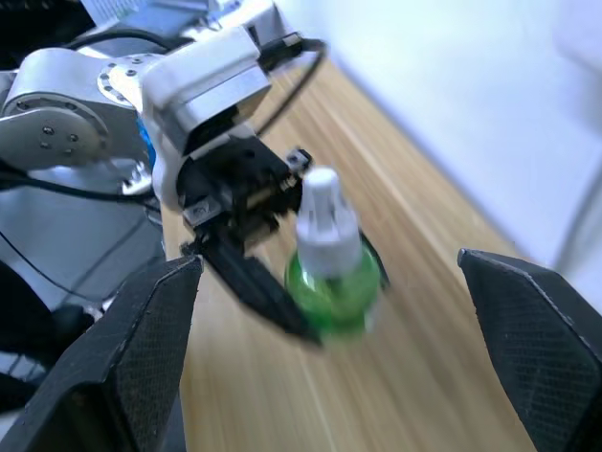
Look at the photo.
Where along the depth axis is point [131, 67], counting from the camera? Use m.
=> ~0.235 m
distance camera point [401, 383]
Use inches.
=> ~9.1 in
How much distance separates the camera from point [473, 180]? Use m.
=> ~0.346 m
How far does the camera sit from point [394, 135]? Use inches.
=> ~16.2 in
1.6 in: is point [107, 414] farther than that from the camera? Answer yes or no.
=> Yes
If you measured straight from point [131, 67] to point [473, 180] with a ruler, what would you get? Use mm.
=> ~296 mm
